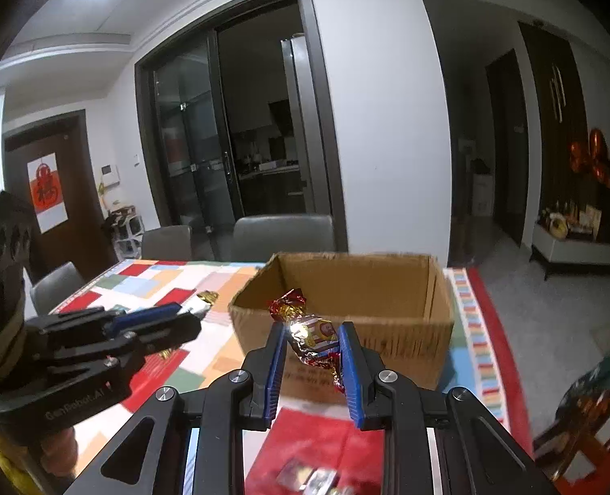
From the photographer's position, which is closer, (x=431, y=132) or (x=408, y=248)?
(x=431, y=132)

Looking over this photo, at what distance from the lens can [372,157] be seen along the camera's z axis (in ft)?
3.88

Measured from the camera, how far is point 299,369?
255 mm

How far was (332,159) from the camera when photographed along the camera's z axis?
125.8cm

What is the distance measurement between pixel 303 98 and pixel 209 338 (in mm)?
1413

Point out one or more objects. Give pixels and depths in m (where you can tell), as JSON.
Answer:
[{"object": "loose snacks", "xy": [312, 478]}, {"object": "cardboard box", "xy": [349, 307], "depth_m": 0.369}]

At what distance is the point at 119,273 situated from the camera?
0.86 m

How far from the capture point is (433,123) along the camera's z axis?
997mm

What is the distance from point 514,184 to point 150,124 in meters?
3.60

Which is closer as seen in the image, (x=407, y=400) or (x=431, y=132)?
(x=407, y=400)

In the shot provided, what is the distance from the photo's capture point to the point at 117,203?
186.2cm

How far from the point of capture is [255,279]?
12.33 inches

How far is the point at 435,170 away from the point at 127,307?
1404 mm

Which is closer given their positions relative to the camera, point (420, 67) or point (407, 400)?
point (407, 400)

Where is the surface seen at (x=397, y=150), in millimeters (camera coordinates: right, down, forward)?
(458, -493, 1122)

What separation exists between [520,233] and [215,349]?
9.344ft

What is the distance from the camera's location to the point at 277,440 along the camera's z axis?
23.4 cm

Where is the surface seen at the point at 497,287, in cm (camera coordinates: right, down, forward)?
(143.0, 27.7, 143.2)
